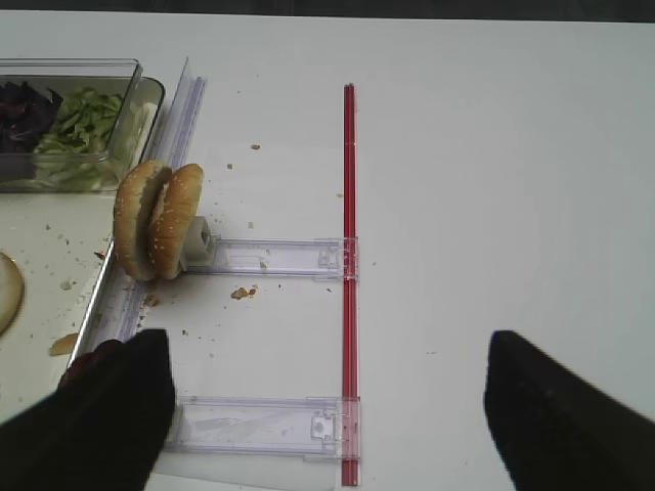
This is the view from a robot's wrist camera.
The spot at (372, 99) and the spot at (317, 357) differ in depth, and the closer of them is the spot at (317, 357).
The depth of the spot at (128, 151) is 18.1 inches.
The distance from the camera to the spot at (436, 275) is 15.8 inches.
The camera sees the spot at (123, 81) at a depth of 19.1 inches.
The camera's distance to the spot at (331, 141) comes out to 19.4 inches.
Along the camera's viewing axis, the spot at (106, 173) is 17.4 inches out.
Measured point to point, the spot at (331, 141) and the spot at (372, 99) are 3.1 inches apart.
